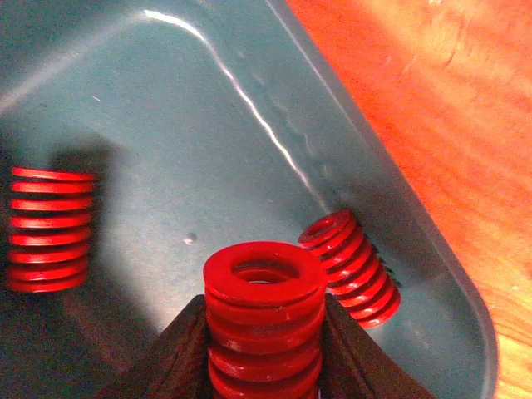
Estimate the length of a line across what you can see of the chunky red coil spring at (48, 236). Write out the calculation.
True size ≈ 5.0 cm
Edge pixels: (44, 291), (53, 171)
Apparent size = √((53 - 44)² + (291 - 171)²) = 120 px
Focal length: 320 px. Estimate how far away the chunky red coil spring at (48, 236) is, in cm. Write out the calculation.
Depth = focal length · true size / apparent size = 320 · 5.0 / 120 = 13.3 cm
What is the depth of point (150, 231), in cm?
16.4
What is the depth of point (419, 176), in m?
0.181
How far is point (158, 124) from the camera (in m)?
0.162
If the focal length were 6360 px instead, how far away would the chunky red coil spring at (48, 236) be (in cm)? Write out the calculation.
Depth = focal length · true size / apparent size = 6360 · 5.0 / 120 = 265.0 cm
